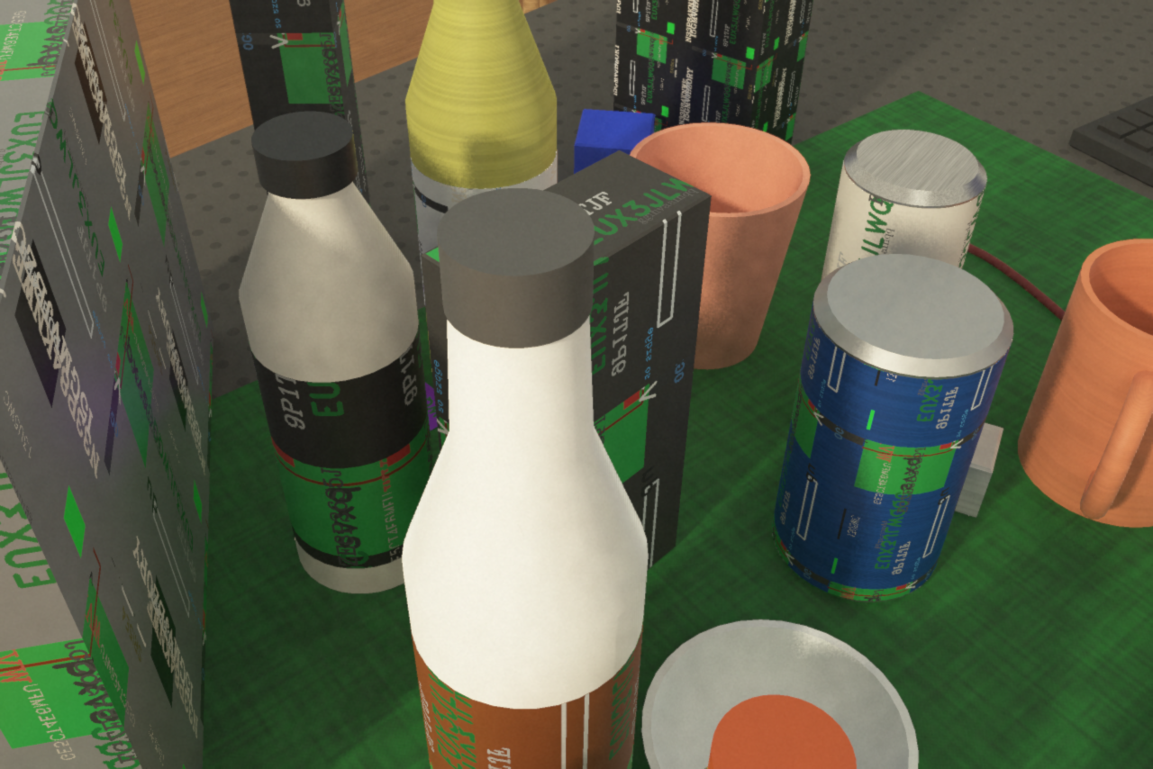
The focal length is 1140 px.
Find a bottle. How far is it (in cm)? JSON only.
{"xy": [336, 356], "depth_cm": 36.2}
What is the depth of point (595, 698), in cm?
27.8
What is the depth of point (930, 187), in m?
0.41
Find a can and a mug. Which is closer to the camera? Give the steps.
Can: pixel (885, 422), depth ≈ 37.5 cm
Mug: pixel (1097, 393), depth ≈ 44.1 cm
Comparison: 37.5 < 44.1
Answer: can
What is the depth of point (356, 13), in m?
2.28
